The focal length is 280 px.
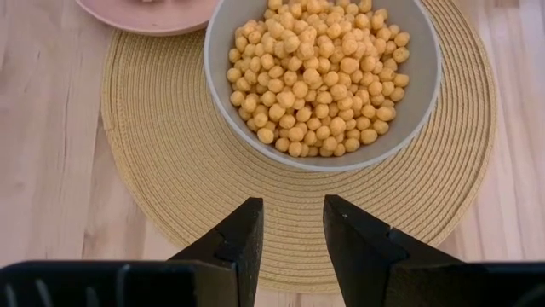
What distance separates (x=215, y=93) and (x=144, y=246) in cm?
14.2

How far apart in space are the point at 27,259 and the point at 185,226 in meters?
0.128

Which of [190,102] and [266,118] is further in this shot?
[190,102]

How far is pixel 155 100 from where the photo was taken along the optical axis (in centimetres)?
24.6

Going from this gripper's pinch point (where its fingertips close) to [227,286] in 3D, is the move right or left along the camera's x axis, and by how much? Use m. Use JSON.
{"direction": "left", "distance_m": 0.019}

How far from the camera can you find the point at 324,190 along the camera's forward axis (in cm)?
24.0

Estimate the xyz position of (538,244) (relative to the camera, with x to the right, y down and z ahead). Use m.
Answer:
(0.242, 0.079, 0.246)

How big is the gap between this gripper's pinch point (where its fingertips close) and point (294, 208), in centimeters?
13.0

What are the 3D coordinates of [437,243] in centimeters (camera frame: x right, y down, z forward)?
(14.6, 7.6, 23.7)

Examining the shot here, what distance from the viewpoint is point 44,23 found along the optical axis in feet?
0.828

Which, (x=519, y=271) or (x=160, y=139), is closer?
(x=519, y=271)

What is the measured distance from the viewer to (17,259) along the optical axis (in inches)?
8.69

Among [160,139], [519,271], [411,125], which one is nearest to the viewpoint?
[519,271]

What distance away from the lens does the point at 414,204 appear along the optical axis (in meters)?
0.242

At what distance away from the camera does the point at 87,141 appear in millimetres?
237

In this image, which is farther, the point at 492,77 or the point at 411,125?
the point at 492,77

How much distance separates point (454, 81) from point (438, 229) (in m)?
0.142

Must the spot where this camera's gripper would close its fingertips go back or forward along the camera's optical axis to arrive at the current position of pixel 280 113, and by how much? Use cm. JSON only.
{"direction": "forward", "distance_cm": 8.7}

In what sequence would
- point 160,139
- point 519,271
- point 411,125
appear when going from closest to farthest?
point 519,271, point 411,125, point 160,139

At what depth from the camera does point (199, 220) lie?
230 mm

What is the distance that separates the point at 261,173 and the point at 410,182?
13.3cm

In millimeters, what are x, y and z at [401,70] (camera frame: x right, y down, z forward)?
(105, -68, 218)

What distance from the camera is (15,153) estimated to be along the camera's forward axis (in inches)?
9.17

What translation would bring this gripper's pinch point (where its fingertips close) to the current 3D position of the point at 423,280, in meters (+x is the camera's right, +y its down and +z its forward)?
(0.018, 0.004, -0.059)

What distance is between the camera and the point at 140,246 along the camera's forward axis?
0.744ft

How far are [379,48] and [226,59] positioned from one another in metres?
0.120

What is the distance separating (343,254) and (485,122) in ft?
0.844
